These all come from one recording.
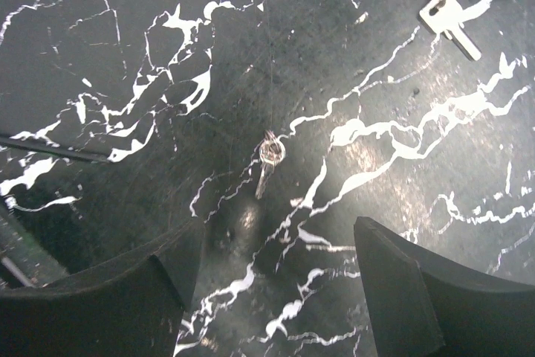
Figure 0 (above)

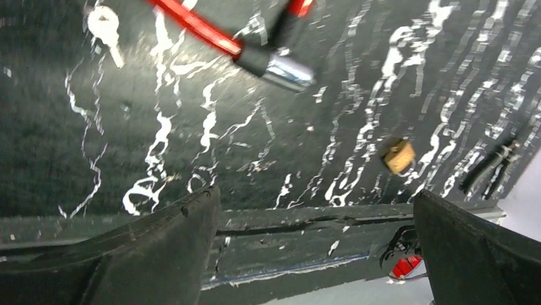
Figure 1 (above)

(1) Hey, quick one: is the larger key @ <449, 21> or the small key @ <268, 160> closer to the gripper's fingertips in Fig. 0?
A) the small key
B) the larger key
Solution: A) the small key
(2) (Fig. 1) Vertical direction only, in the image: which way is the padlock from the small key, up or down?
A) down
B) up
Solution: A) down
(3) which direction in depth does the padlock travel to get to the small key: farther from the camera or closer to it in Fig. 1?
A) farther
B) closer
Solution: B) closer
